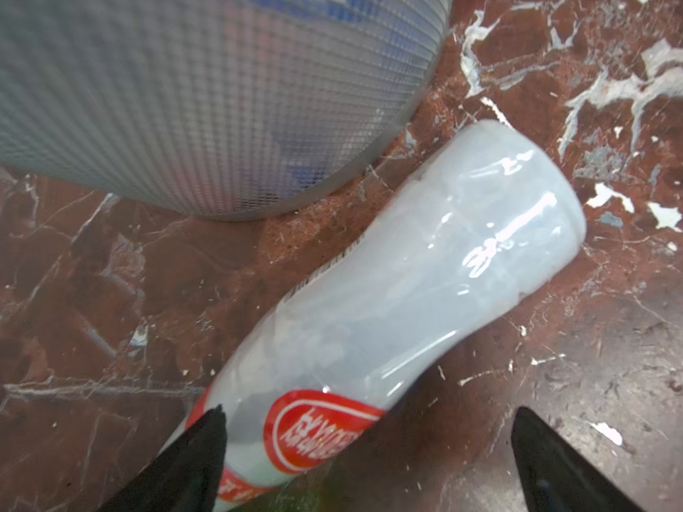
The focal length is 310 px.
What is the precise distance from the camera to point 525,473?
0.083 m

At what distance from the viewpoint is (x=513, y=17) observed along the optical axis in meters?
0.141

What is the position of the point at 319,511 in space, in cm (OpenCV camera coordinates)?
(-0.9, 10.4, 14.0)

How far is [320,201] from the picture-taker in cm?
15.7

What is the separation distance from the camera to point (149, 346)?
0.572 ft

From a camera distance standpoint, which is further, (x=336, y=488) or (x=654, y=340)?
(x=336, y=488)

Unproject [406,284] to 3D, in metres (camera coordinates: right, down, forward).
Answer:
(0.019, 0.008, 0.087)

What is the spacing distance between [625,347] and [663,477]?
1.72 inches

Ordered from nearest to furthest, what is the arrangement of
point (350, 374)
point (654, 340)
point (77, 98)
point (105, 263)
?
point (77, 98), point (350, 374), point (654, 340), point (105, 263)

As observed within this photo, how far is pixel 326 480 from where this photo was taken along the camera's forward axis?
0.141 meters

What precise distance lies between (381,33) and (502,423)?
0.141 meters

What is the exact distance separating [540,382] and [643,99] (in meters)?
0.120

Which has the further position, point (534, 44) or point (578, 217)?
point (534, 44)

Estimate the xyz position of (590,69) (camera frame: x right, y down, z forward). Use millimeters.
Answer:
(111, -78, 129)

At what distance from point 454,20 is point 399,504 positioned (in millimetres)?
209

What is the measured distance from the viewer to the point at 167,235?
0.590ft

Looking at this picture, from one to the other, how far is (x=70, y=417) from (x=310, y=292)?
172mm

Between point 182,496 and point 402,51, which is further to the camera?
point 402,51

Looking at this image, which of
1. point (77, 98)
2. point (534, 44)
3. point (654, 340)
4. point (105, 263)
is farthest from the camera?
point (105, 263)

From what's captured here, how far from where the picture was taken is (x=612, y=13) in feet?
0.423

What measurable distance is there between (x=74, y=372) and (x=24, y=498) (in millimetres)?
65

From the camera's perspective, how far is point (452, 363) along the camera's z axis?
13.1 cm

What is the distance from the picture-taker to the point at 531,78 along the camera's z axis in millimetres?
136
